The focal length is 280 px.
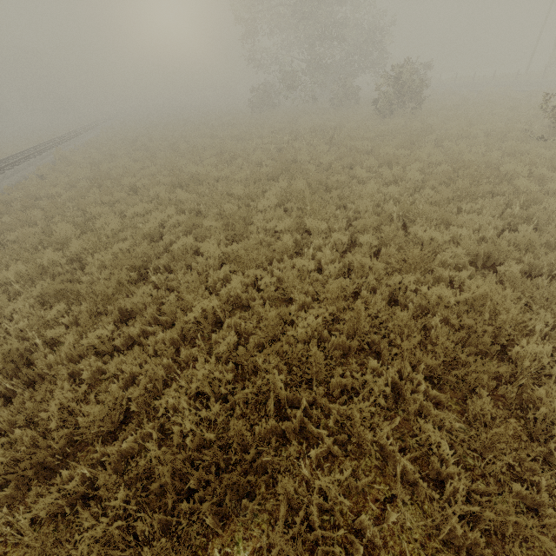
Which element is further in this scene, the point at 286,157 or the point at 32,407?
the point at 286,157

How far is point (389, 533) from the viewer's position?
258 centimetres

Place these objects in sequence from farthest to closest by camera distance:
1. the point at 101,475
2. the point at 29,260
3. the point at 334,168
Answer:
the point at 334,168
the point at 29,260
the point at 101,475

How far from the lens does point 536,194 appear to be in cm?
723

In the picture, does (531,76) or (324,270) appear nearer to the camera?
(324,270)

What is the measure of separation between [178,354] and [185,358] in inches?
9.6

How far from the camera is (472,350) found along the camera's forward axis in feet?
12.6

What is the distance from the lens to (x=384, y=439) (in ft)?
9.78

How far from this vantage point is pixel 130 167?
47.7 feet

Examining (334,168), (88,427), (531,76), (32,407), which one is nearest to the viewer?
(88,427)

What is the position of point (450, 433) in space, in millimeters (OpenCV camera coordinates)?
(1992, 1791, 3211)

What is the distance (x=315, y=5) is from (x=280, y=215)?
26011 mm

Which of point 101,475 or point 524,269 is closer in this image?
point 101,475

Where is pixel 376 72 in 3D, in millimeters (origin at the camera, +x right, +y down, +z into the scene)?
(9383, -19551, 26453)

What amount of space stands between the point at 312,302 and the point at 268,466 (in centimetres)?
264

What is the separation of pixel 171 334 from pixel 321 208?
526 centimetres

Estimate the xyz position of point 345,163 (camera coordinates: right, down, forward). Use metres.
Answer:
(2.69, -4.57, 11.12)

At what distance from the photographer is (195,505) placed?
2715 mm

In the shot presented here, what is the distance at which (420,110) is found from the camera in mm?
17844

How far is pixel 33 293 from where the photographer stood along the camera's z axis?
19.0 feet

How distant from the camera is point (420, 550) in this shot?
2.46 metres
